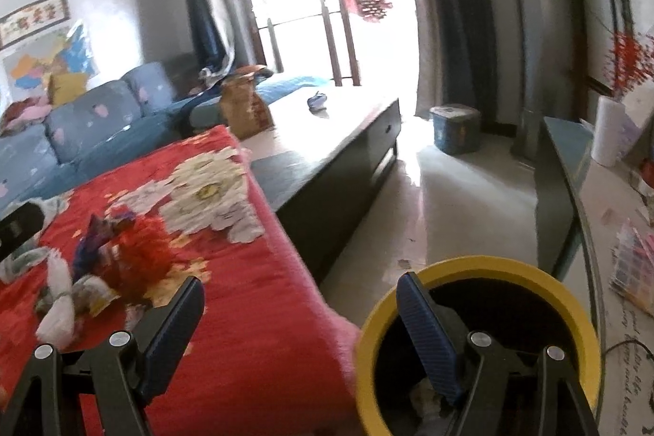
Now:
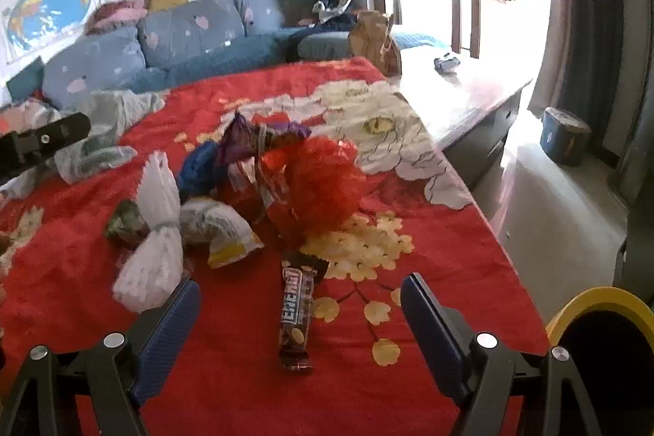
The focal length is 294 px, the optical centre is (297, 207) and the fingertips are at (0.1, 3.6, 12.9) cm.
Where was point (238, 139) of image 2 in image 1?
[98, 230]
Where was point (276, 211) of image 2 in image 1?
[125, 274]
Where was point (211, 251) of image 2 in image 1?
[90, 306]
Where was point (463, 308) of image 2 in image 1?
[237, 312]
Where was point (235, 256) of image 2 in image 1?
[103, 306]
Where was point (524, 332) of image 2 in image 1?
[285, 320]
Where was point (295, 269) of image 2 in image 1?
[132, 307]
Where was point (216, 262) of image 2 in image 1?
[94, 312]
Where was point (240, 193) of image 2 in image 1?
[106, 266]
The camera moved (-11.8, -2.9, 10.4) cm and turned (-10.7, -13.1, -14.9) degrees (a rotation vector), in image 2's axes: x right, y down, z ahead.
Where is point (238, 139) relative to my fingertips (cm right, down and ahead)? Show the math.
Match in image 1: (98, 230)
Lens distortion: too large to triangulate
Depth: about 24.2 cm
Right of the camera: about -5.0 cm
Down from the camera: about -5.8 cm
Offset = (right, down, depth) - fingertips = (-5.0, -5.8, 24.2) - (0.1, 3.6, 12.9) = (-5.1, -9.4, 11.3) cm
Is that point where the fingertips would close? no
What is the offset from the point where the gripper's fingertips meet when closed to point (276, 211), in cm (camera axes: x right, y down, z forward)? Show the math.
Match in image 1: (125, 274)
Lens distortion: too large to triangulate
Depth: about 23.3 cm
Right of the camera = (x - centre x) * depth / focal length = (276 - 297) * 23.3 / 294 = -1.7 cm
Down from the camera = (y - centre y) * depth / focal length = (211 - 207) * 23.3 / 294 = 0.3 cm
Offset = (right, down, depth) - fingertips = (-1.7, 0.3, 23.3) - (0.1, 3.6, 12.9) = (-1.8, -3.3, 10.4) cm
Is that point where the fingertips would close? no
